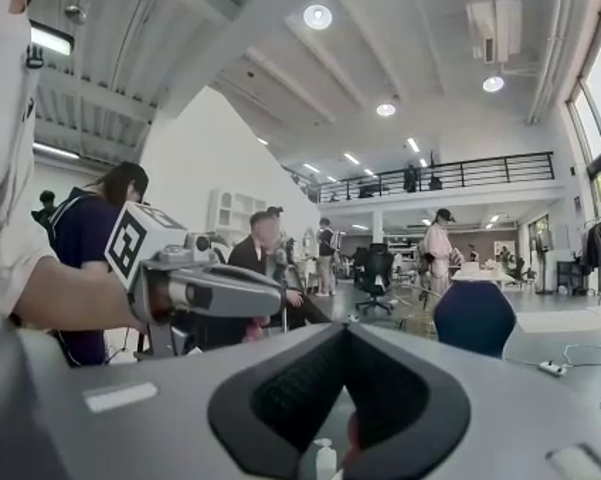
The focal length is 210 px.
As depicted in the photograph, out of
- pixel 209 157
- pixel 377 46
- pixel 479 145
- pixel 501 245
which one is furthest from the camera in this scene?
pixel 501 245

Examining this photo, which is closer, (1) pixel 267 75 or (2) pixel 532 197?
(2) pixel 532 197

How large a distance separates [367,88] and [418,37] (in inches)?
91.27

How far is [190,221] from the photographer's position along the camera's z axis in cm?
318.0

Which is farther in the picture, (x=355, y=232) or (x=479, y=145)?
(x=355, y=232)

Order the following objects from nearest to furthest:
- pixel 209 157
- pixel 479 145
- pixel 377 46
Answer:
pixel 209 157
pixel 377 46
pixel 479 145

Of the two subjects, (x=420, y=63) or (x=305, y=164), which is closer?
(x=420, y=63)

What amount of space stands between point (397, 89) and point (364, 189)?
11.167 ft

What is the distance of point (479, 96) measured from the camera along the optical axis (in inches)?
156.19

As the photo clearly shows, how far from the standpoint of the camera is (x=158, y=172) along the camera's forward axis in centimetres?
241.6

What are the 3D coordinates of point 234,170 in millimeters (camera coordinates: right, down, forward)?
(-1197, -1198, 3688)

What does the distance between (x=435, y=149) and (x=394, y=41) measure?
3594mm

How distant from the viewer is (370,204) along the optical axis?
6357 mm

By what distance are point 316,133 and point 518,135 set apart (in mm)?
6853

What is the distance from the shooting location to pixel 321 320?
66.75 inches

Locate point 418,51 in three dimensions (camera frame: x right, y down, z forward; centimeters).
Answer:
(269.2, -467.9, 351.3)

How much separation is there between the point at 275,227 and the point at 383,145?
623.7cm

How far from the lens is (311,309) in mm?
1683

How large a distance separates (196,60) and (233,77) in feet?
16.328

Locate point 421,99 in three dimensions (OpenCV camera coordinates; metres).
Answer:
(3.691, -4.489, 5.164)

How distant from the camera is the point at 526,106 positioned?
3.219 metres

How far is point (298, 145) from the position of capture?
8121mm

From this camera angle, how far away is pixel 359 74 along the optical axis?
487.5 centimetres
